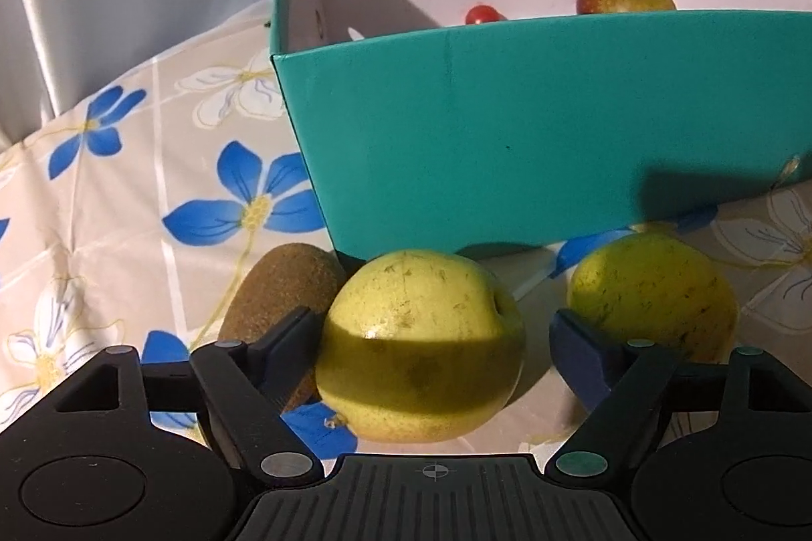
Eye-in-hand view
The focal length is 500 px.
I'm about to grab the yellow-green apple at (x=425, y=346). How wide is it?
A. 0.031 m
B. 0.058 m
C. 0.107 m
D. 0.017 m
Answer: B
What's the 3D distance the kiwi at (x=277, y=293) to the teal box at (x=564, y=132)?
A. 0.081 m
B. 0.166 m
C. 0.116 m
D. 0.238 m
Answer: C
